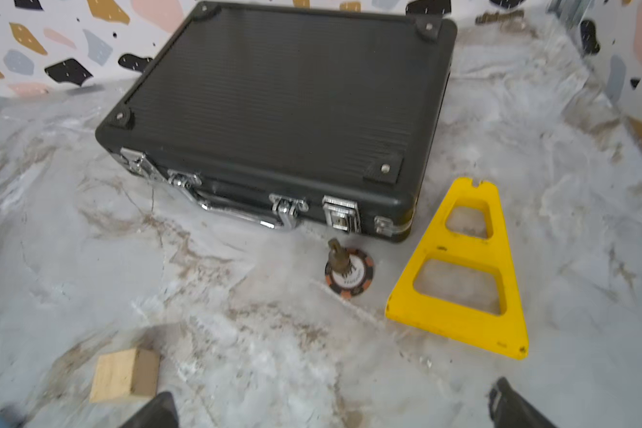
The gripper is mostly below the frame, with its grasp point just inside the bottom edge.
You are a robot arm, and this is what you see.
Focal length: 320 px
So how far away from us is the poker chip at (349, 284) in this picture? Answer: 262 mm.
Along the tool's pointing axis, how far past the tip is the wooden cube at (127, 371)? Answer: 96 mm.
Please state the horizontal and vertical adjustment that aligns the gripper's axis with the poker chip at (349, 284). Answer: Right: 8 mm / down: 70 mm.
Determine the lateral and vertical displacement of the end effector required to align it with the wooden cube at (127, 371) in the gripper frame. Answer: Left: 148 mm / down: 100 mm.
